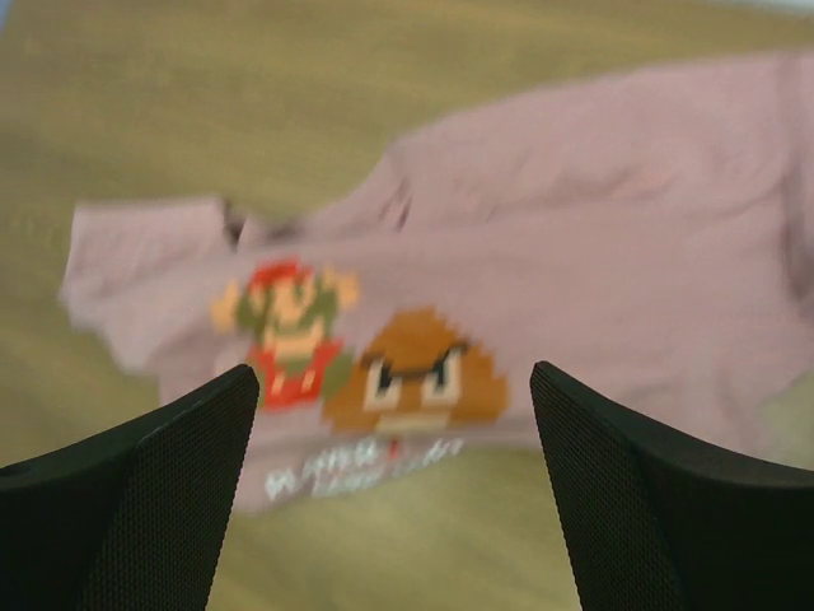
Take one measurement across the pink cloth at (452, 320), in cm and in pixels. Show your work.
Real size ≈ 21.5 cm
Edges: (432, 124), (466, 444)
Apparent size = √((466 − 432)² + (444 − 124)²) = 322 px
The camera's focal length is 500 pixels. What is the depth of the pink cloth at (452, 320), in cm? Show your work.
Distance from the camera = focal length × real size ÷ apparent size = 500 × 21.5 ÷ 322 = 33.4 cm
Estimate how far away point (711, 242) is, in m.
0.29
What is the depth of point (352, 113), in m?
0.36
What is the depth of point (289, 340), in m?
0.33
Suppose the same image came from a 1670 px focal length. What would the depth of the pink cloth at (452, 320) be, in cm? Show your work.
Distance from the camera = focal length × real size ÷ apparent size = 1670 × 21.5 ÷ 322 = 111.5 cm
